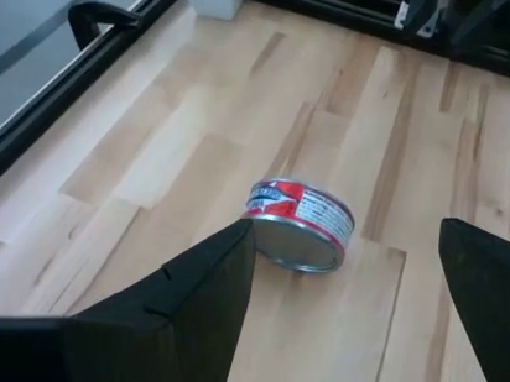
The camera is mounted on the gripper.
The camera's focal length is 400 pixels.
fingertip-to-low round tin can distance (millimeters): 162
